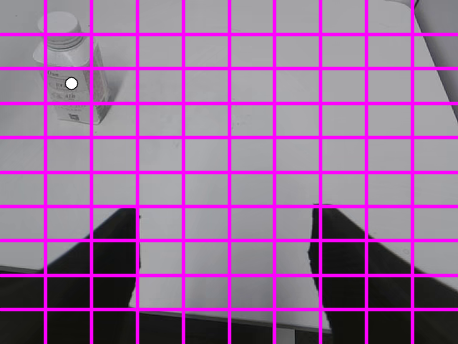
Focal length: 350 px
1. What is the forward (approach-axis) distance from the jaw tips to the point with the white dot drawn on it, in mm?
About 292 mm
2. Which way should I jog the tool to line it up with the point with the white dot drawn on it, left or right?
Left
